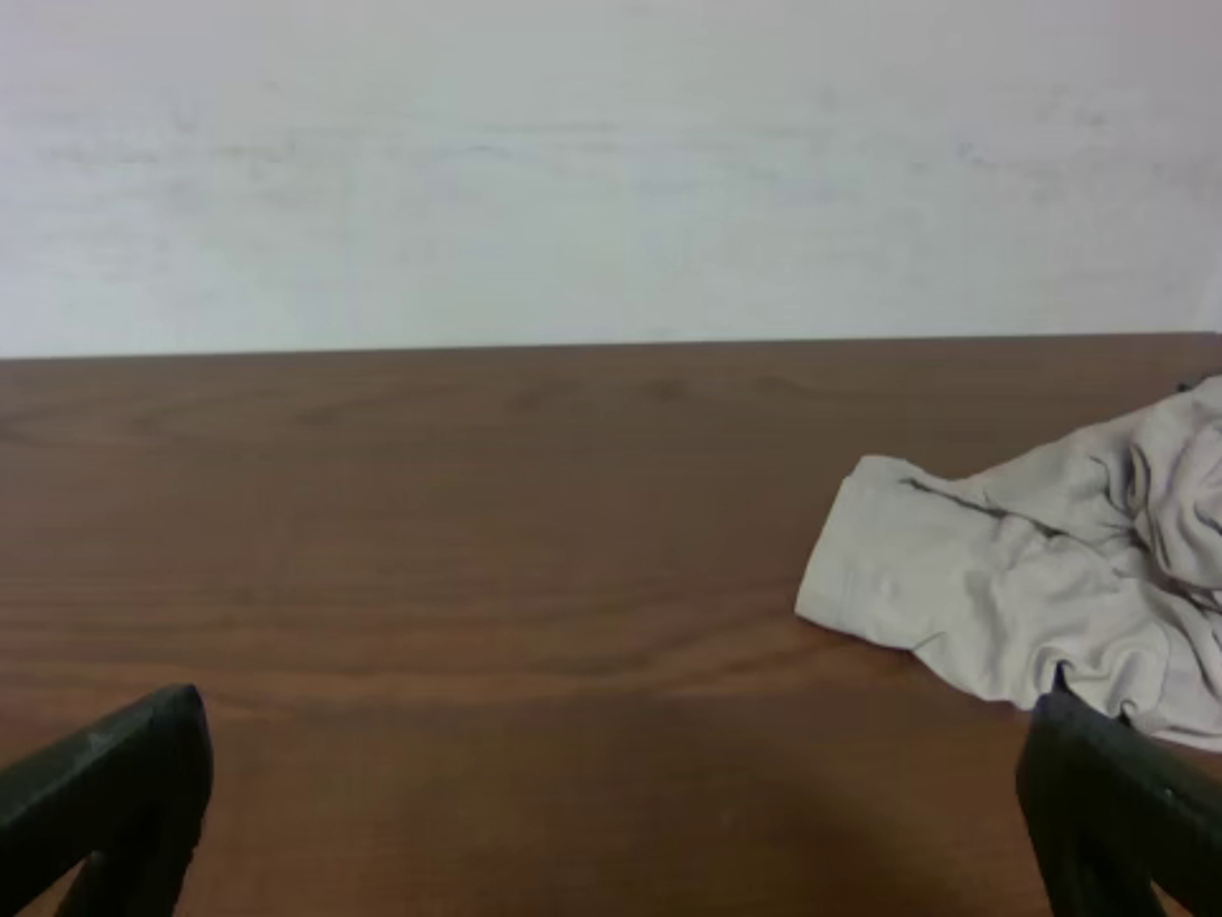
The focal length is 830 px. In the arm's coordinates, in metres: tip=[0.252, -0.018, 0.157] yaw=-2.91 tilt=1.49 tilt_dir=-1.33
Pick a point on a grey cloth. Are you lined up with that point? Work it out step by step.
Grey cloth: at (1190, 556)
Spot straight below the gripper: below the picture
Offset right in the picture ≈ 0.231 m
Offset up in the picture ≈ 0.211 m
Picture right, in the arm's axes = (cos(yaw), sin(yaw)) = (cos(-2.91), sin(-2.91)) = (-0.973, -0.230)
Picture up, in the arm's axes = (-sin(yaw), cos(yaw)) = (0.230, -0.973)
Move = offset right × picture right + offset up × picture up = 0.231 × (-0.973, -0.230) + 0.211 × (0.230, -0.973) = (-0.176, -0.258) m
Target = tip + move = (0.252, -0.018) + (-0.176, -0.258) = (0.076, -0.276) m
Length of the move = √((-0.176)² + (-0.258)²) = 0.312 m
Lined up (within 0.02 m)? 0.312 ≥ 0.02, so no
